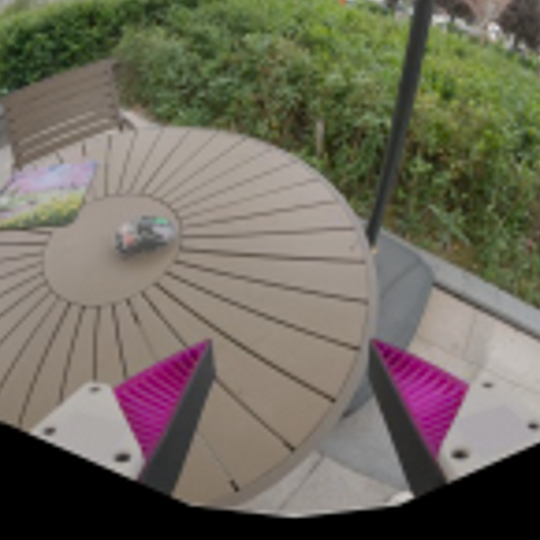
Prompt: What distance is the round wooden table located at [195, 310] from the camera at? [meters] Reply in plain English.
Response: The round wooden table located at [195, 310] appears at a camera distance of 0.419 m.

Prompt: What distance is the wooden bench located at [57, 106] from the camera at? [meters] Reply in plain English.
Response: The wooden bench located at [57, 106] appears at a camera distance of 0.934 m.

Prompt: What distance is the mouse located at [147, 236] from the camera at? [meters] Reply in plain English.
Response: The mouse located at [147, 236] appears at a camera distance of 0.468 m.

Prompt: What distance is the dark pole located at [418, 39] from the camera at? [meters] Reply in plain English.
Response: The dark pole located at [418, 39] appears at a camera distance of 0.627 m.

